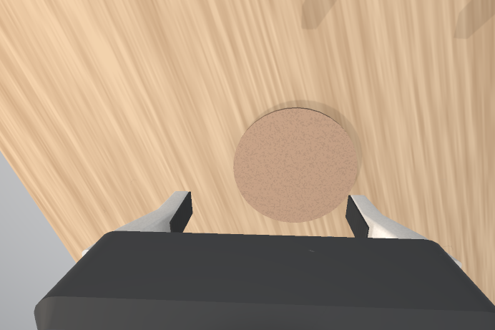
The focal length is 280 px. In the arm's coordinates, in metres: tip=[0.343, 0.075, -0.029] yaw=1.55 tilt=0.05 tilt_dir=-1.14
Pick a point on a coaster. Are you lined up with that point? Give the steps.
Coaster: pixel (295, 165)
Spot straight below the gripper: (273, 158)
Gap right in the picture ≈ 0.015 m
Gap up in the picture ≈ -0.004 m
Picture right, in the arm's axes = (cos(yaw), sin(yaw)) = (cos(1.55), sin(1.55)) = (0.021, 1.000)
Picture up, in the arm's axes = (-sin(yaw), cos(yaw)) = (-1.000, 0.021)
Move = gap right × picture right + gap up × picture up = 0.015 × (0.021, 1.000) + (-0.004) × (-1.000, 0.021) = (0.004, 0.015) m
Goal = tip + move = (0.343, 0.075) + (0.004, 0.015) = (0.347, 0.090) m
Length of the move = √(0.004² + 0.015²) = 0.016 m
Lined up (within 0.02 m)? 0.016 < 0.02, so yes
